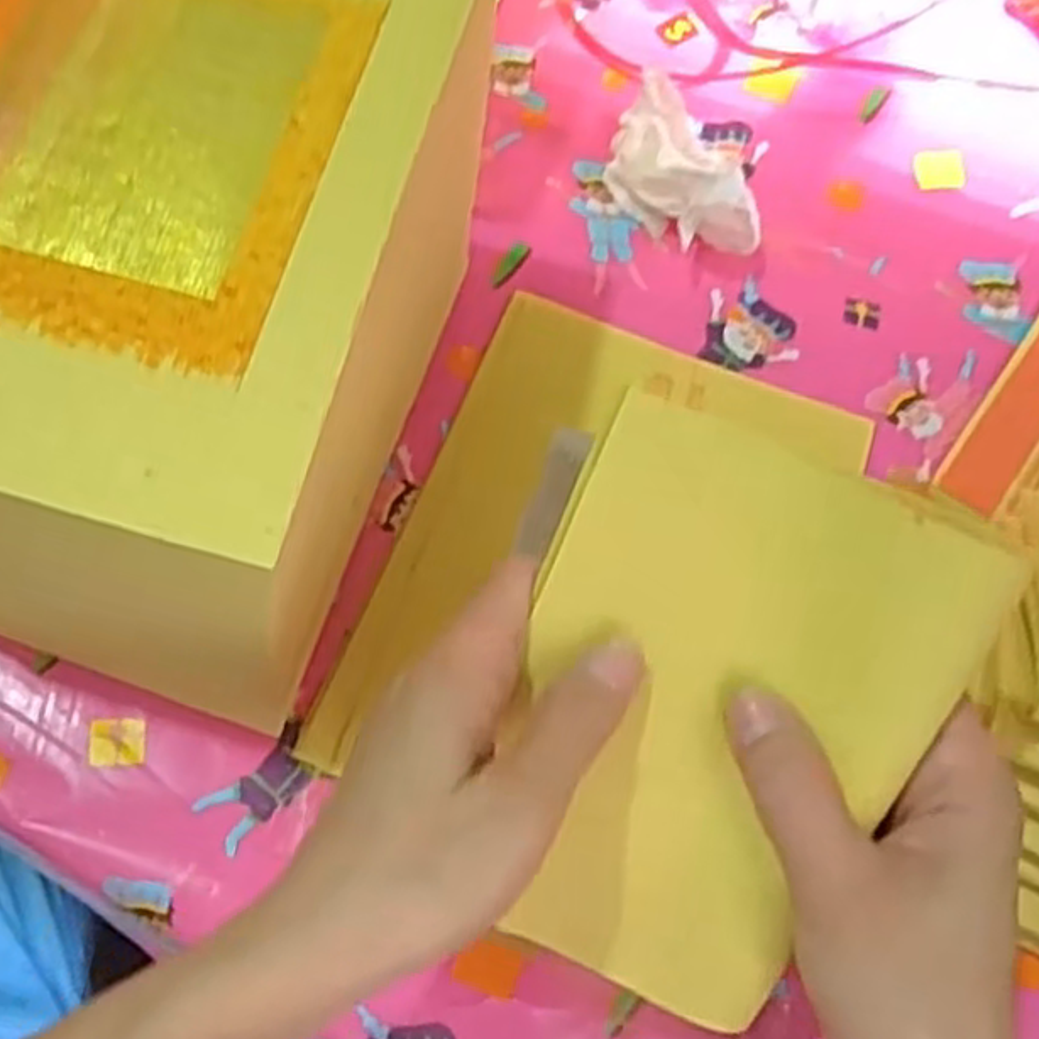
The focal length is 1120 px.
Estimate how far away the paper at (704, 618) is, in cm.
30.7
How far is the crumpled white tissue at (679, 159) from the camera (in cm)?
50.4
